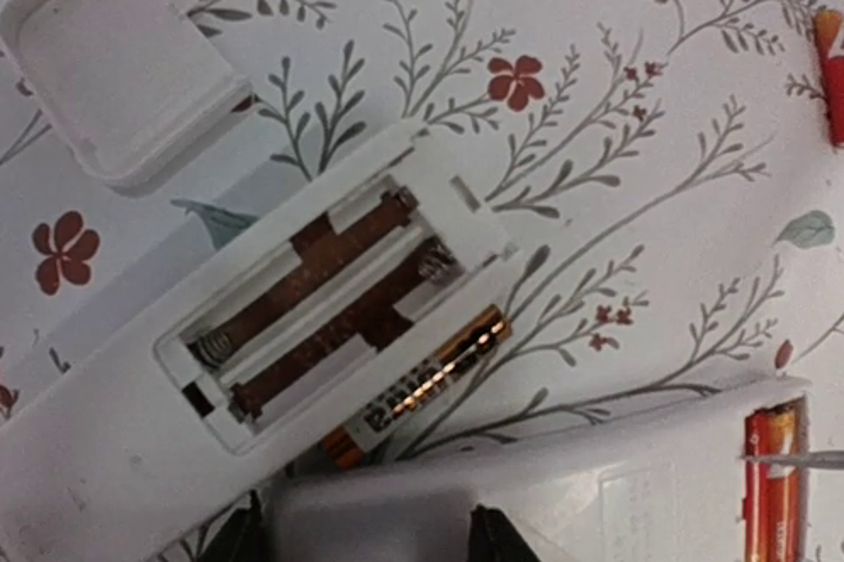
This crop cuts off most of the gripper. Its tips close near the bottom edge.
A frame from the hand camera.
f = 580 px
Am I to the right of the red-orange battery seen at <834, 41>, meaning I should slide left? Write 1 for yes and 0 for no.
0
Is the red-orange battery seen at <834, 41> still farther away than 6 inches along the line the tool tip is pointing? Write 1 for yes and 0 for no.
0
